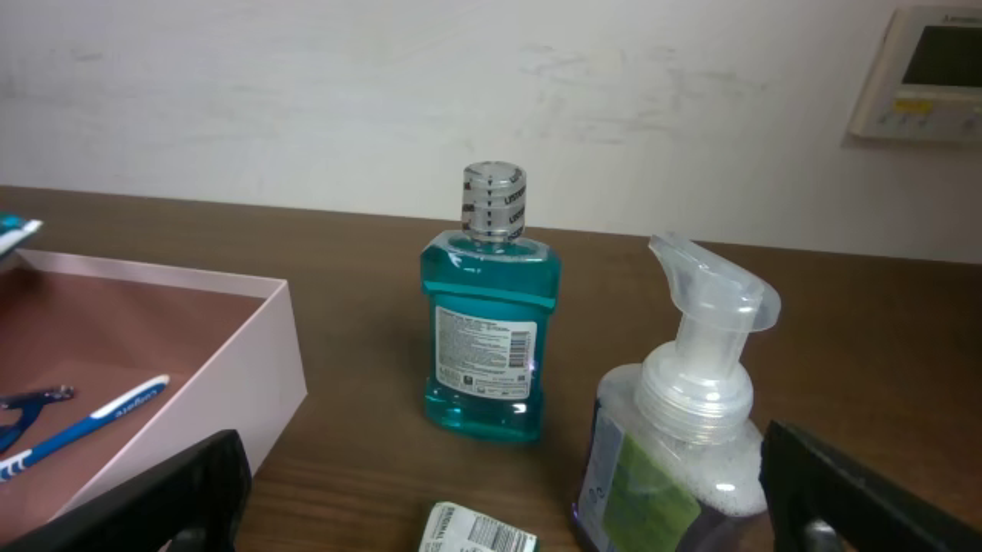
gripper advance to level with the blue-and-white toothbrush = 19.7 centimetres.
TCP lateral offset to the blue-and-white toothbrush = 23.2 centimetres to the left.
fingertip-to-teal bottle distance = 16.6 centimetres.
